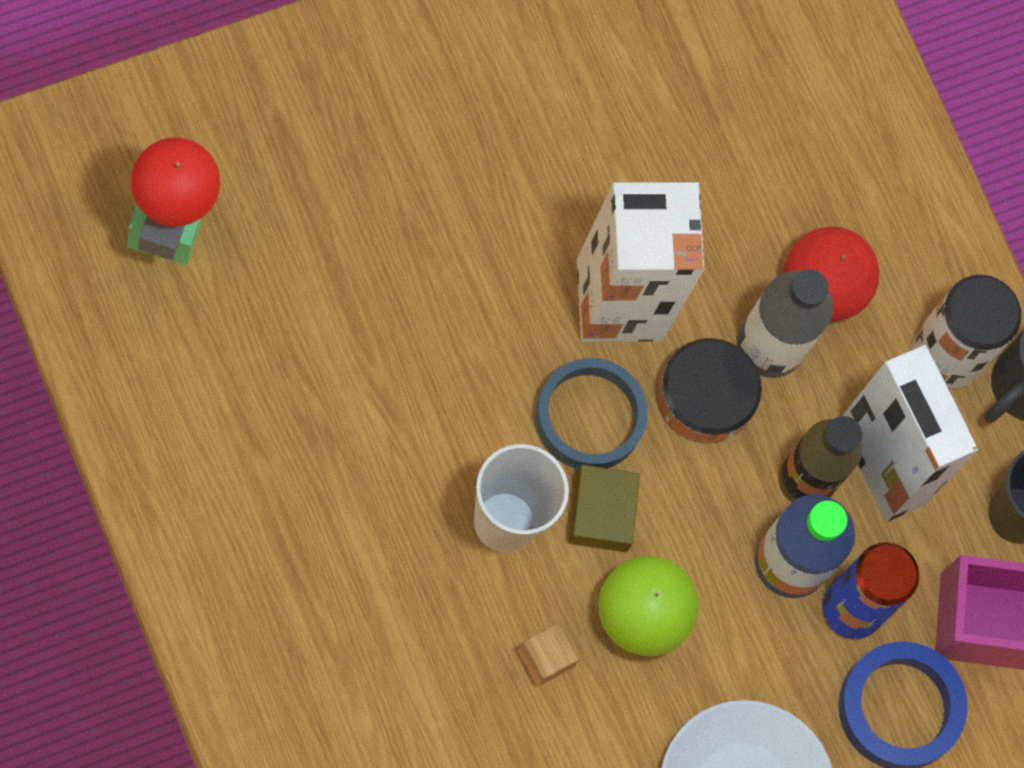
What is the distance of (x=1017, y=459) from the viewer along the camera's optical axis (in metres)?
3.038

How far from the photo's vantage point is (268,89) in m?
3.148

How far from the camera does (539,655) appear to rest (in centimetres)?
300.3

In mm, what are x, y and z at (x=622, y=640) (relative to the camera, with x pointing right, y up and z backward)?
(90, -210, -3002)

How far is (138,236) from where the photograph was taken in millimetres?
3056

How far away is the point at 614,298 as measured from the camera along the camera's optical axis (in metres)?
3.005

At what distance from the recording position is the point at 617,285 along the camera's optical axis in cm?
297.2

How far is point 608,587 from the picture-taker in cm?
300.7

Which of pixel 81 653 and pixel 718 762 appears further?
pixel 81 653

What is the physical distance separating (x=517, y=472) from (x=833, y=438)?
0.263 m

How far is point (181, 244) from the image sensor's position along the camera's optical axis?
304.6 centimetres

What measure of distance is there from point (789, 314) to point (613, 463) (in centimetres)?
20.2

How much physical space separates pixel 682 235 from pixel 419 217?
287 millimetres

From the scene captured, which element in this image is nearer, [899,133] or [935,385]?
[935,385]

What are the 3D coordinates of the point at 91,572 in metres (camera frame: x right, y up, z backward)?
(-0.429, -0.192, -3.738)

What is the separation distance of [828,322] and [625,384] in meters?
0.185

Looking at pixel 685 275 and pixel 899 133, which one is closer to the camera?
pixel 685 275

